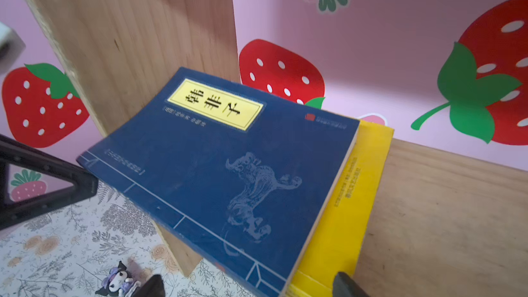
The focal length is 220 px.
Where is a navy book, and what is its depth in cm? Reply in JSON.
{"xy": [226, 176], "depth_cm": 13.6}
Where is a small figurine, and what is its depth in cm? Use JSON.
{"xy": [118, 282], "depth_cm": 33.9}
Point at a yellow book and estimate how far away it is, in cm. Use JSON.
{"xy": [343, 226], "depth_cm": 12.0}
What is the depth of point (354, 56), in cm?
32.4
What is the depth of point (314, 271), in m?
0.105
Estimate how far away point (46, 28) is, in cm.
14.3
